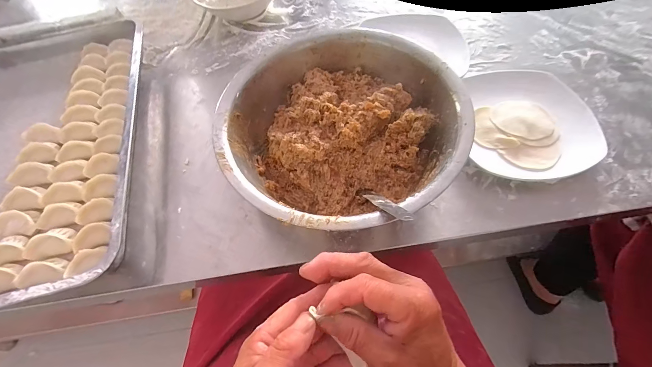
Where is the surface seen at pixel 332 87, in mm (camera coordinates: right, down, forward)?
(9, -130, 394)

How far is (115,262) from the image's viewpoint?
1.077 feet

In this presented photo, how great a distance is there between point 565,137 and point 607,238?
25.2cm

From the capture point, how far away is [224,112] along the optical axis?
343 mm

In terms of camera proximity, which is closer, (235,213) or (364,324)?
(364,324)

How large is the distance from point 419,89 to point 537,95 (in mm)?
173

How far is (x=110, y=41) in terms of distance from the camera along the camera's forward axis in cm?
53.3

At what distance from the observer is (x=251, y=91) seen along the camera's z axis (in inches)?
14.88

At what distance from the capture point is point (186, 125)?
1.495ft

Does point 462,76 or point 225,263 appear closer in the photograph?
point 225,263

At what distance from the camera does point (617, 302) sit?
42.8 cm

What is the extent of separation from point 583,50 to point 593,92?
8.8 cm

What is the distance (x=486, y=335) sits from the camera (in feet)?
2.833

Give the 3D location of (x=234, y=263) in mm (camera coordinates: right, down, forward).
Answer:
(-106, 93, 339)

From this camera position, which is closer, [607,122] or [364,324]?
[364,324]

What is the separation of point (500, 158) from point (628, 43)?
322 mm

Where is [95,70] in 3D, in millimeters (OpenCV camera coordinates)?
(-386, -189, 490)

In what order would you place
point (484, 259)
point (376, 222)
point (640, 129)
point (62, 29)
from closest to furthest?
point (376, 222) → point (640, 129) → point (62, 29) → point (484, 259)

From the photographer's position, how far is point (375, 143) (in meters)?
0.355

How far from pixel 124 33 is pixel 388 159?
0.543 meters

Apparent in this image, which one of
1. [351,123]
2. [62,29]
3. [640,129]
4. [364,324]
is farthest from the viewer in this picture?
[62,29]

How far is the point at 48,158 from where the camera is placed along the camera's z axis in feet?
1.420

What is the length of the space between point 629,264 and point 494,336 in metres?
0.531
